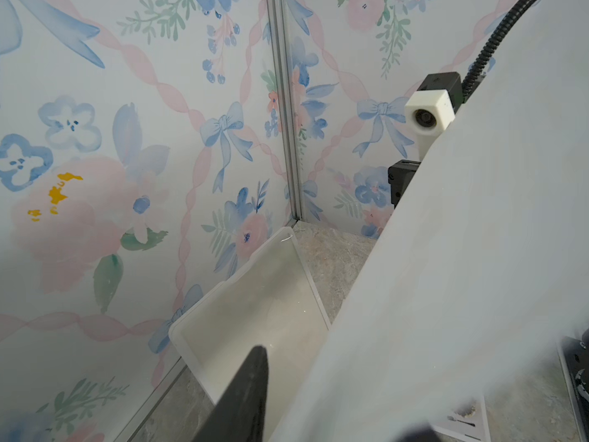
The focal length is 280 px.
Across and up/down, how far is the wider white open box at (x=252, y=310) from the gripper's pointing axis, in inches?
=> left by 3.9 and down by 9.8
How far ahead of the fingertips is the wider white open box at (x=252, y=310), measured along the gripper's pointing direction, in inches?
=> 9.6
